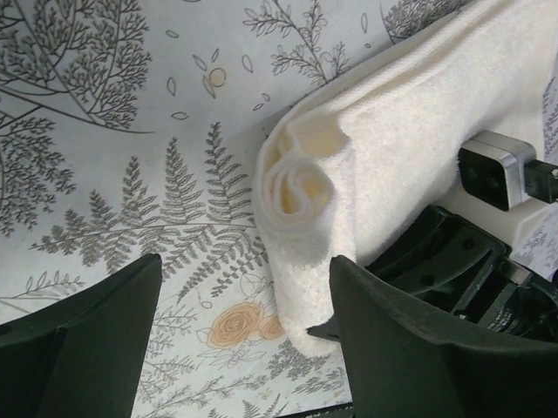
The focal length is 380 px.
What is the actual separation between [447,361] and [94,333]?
2.91 inches

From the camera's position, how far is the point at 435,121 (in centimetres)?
22.0

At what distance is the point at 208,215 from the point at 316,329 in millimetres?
107

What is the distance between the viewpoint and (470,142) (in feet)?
0.824

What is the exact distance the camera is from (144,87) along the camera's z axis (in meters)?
0.134

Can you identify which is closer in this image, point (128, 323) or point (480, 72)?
point (128, 323)

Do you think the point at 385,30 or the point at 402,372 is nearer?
the point at 402,372

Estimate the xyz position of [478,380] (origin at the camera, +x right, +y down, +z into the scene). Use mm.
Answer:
(28, 25, 55)

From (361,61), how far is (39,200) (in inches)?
6.14

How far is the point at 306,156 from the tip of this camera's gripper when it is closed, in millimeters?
56

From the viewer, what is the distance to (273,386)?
0.318 m

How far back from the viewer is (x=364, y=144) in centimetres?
19.9

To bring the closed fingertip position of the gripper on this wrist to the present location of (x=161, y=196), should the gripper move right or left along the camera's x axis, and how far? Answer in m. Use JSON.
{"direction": "left", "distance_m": 0.038}

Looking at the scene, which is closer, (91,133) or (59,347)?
(59,347)

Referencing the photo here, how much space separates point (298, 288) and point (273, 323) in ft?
0.226

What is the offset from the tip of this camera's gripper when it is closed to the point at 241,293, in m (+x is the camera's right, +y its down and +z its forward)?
(-0.009, 0.031, 0.081)

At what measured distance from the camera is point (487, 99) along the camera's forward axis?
238 mm

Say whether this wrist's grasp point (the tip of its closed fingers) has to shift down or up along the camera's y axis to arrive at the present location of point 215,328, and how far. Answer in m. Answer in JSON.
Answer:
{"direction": "down", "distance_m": 0.055}

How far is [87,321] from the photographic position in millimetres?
80

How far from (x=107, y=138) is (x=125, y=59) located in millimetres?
29

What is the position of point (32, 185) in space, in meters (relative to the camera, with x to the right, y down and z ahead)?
(-0.090, -0.008, 0.129)

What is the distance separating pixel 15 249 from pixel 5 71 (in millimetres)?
67

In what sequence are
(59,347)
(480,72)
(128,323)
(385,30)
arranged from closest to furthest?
(59,347)
(128,323)
(385,30)
(480,72)

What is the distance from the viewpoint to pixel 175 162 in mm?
157

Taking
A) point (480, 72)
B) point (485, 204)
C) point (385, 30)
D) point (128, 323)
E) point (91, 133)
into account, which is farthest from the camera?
point (485, 204)

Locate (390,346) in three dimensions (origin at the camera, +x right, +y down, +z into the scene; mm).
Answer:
(25, 32, 88)

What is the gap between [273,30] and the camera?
0.152m
